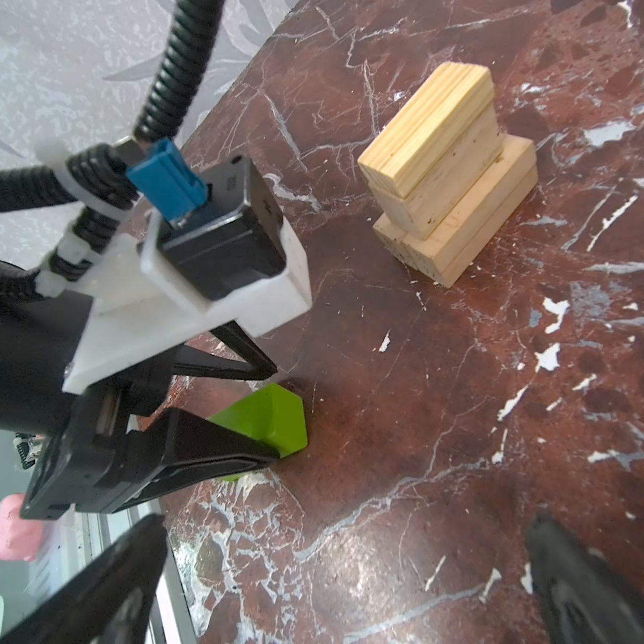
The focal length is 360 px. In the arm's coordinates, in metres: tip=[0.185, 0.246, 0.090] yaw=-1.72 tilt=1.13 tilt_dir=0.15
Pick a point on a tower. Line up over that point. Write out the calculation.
Tower: at (448, 178)
Going straight down, the gripper lands at: (440, 547)
Gap right in the picture ≈ 0.043 m
Gap up in the picture ≈ 0.143 m
Picture right, in the arm's axes = (cos(yaw), sin(yaw)) = (cos(-1.72), sin(-1.72)) = (-0.149, -0.989)
Picture up, in the arm's axes = (-sin(yaw), cos(yaw)) = (0.989, -0.149)
Move = gap right · picture right + gap up · picture up = 0.043 · (-0.149, -0.989) + 0.143 · (0.989, -0.149) = (0.135, -0.064) m
Goal = tip + move = (0.185, 0.246) + (0.135, -0.064) = (0.320, 0.182) m
Length of the move = √(0.135² + (-0.064)²) = 0.149 m
Lined up before the move (within 0.02 m)? 0.149 ≥ 0.02, so no
